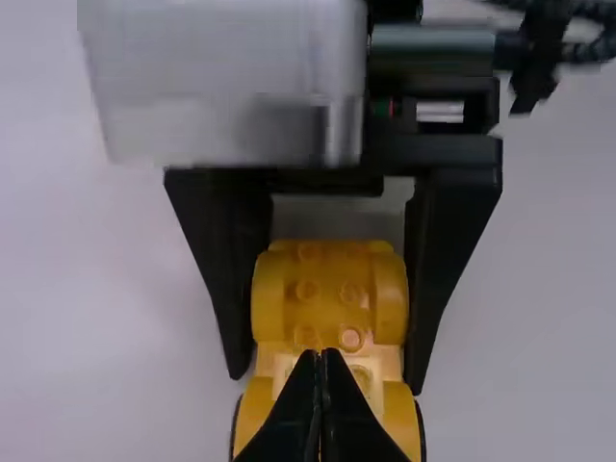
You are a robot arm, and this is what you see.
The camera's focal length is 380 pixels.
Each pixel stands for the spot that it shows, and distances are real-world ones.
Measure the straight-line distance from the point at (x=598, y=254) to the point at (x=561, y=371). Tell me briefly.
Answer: 6.2 cm
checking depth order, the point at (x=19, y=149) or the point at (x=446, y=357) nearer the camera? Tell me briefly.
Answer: It looks like the point at (x=446, y=357) is nearer.
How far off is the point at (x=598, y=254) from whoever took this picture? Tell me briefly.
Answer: 17.5 cm, roughly.
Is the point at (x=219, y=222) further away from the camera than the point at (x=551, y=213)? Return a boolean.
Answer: False
